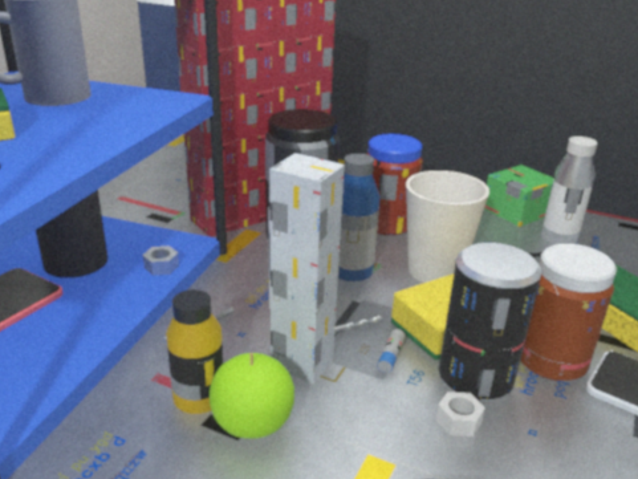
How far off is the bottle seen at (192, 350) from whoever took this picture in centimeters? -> 49.8
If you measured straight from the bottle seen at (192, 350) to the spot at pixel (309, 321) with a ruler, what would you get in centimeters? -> 10.0
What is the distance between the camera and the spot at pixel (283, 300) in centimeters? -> 54.2
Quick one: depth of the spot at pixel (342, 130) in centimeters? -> 121.6
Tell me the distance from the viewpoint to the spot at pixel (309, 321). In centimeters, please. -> 53.7
